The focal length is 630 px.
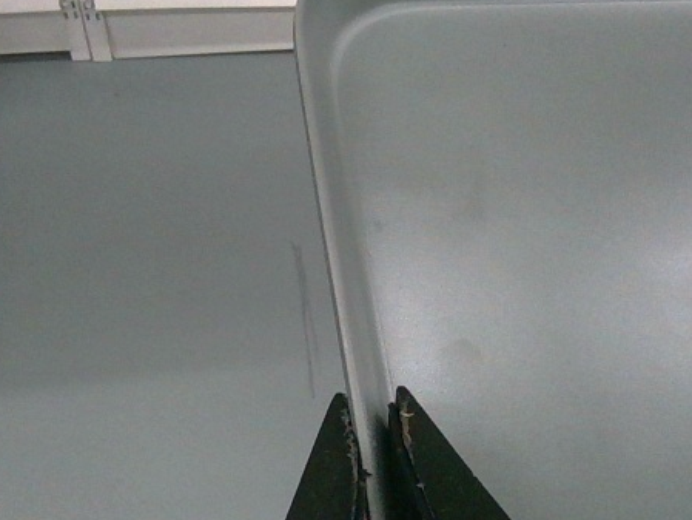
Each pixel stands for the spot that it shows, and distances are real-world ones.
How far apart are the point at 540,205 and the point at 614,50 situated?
53 mm

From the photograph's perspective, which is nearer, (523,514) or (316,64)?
(523,514)

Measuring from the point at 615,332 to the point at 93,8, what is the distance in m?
1.33

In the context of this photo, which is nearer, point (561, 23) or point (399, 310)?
point (399, 310)

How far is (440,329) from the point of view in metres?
0.11

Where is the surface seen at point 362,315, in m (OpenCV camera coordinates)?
(0.003, 0.009, 0.106)

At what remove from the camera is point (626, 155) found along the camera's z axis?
0.453ft

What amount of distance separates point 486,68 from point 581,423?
0.08 metres

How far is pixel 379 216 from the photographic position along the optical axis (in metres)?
0.12

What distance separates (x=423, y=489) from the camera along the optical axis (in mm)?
76

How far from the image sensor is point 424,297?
0.11 metres

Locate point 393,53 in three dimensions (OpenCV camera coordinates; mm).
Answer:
(11, -47, 144)

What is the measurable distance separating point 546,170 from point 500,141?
1.2cm

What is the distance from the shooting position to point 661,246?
0.13 m

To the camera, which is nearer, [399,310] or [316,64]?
[399,310]

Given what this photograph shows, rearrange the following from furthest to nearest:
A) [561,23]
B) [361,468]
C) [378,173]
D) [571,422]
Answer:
[561,23]
[378,173]
[571,422]
[361,468]

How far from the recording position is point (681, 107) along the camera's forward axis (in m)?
0.15

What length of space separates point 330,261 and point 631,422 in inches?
2.30

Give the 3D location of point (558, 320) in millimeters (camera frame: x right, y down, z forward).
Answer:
(39, 11, 116)

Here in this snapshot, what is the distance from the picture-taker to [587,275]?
0.12 m

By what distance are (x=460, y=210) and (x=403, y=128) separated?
23mm

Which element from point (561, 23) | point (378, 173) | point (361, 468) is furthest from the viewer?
point (561, 23)

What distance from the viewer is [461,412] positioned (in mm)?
104
